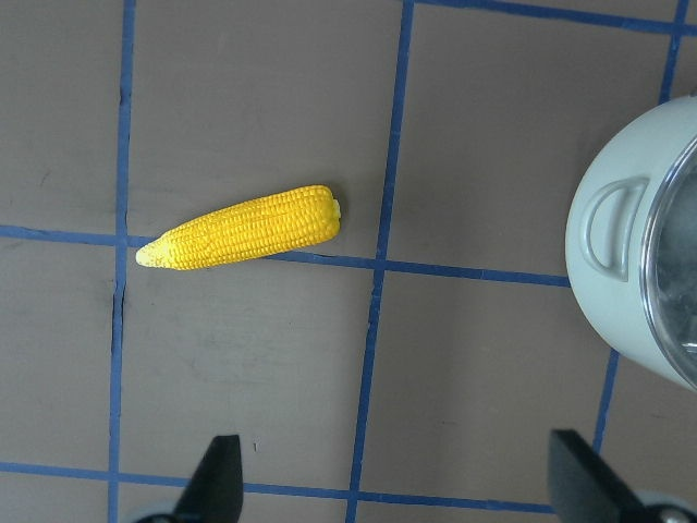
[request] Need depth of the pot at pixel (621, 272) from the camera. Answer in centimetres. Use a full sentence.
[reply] The pot at pixel (621, 272) lies at roughly 35.3 cm from the camera.
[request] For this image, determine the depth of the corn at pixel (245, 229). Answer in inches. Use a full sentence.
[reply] The camera sees the corn at pixel (245, 229) at a depth of 16.5 in.
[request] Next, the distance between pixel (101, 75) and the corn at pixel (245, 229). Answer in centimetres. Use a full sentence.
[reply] The segment joining pixel (101, 75) and the corn at pixel (245, 229) has a length of 18.9 cm.
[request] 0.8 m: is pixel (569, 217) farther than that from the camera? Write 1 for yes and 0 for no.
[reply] 0
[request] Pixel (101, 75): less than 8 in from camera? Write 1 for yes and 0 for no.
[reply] 0
